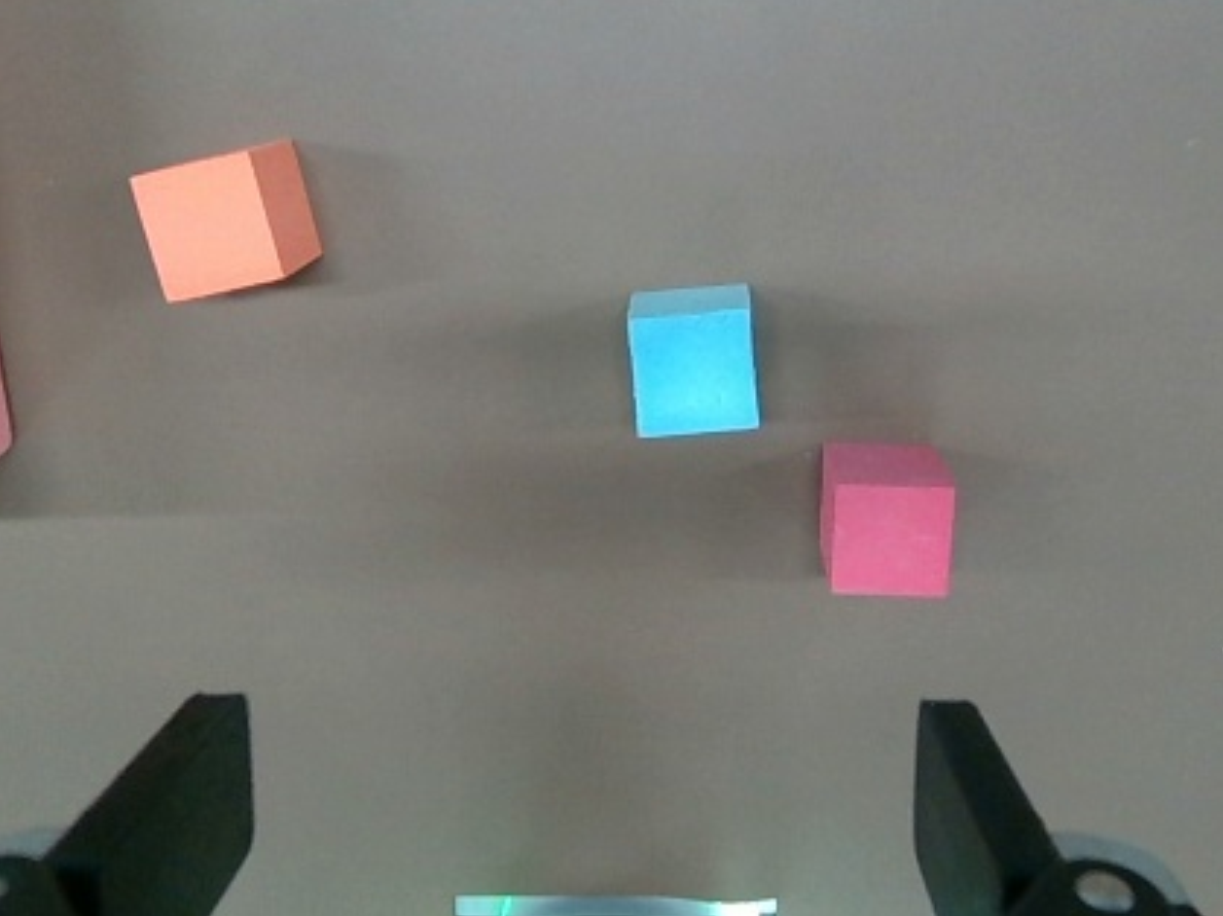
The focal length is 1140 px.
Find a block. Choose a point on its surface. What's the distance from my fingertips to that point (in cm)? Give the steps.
Where the fingertips would meet: at (589, 726), depth: about 16.4 cm
Block: at (226, 220), depth: about 52.6 cm
Forward = object depth - fingertip depth = 52.6 - 16.4 = 36.2 cm
Right of the fingertips: about -19.2 cm
Down from the fingertips: about -9.9 cm
Straight-line distance = sqrt(forward^2 + right^2 + down^2) = sqrt(36.2^2 + (-19.2)^2 + (-9.9)^2) = 42.2 cm
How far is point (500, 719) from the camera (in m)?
0.651
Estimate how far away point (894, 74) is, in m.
0.564
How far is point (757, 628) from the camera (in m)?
0.634
